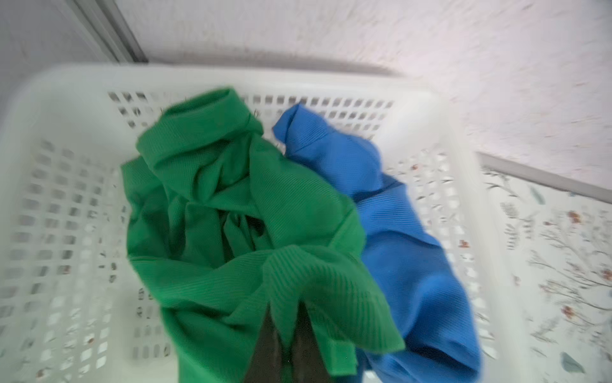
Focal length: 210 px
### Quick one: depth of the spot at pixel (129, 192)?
21.2 centimeters

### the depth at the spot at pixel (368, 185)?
18.9 centimeters

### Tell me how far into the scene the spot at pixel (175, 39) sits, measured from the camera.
27.1 centimeters

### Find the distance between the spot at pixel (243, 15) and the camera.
22.8 centimeters

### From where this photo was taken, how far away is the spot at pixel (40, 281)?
15.1 centimeters

